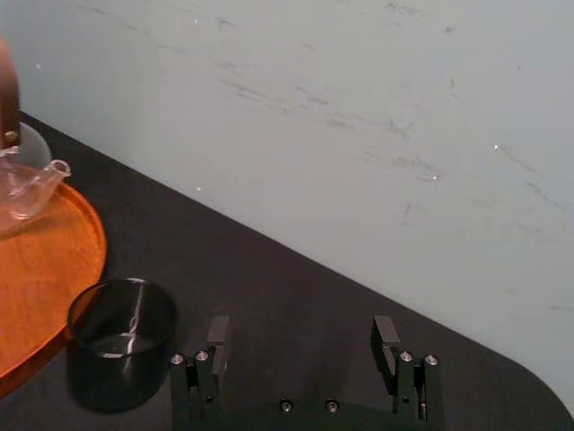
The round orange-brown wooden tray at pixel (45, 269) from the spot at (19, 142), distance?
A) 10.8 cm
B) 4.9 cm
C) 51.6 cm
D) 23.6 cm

A

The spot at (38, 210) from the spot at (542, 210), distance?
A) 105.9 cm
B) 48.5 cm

B

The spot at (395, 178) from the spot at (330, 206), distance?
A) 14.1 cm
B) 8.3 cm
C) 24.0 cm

B

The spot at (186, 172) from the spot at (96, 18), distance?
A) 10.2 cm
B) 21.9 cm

B

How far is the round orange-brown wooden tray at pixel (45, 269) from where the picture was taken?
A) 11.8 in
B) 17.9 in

A

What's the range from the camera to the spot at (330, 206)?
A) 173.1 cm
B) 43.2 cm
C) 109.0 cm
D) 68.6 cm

B

